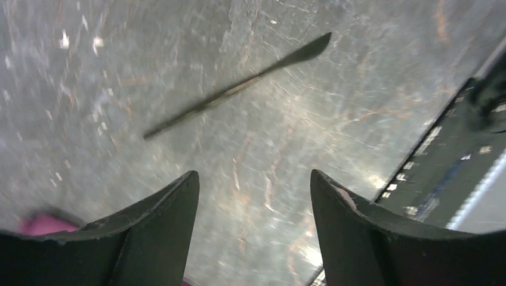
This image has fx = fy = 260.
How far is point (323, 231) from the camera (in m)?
0.119
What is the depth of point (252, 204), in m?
0.278
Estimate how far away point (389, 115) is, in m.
0.299
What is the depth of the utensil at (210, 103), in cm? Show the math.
True span ≈ 20.9 cm
Opposite edges: (144, 138), (330, 40)
Span in the image = √((330 - 144)² + (138 - 40)²) = 210 px
Distance from the camera = focal length × true span / span in the image = 260 × 20.9 / 210 = 25.9 cm
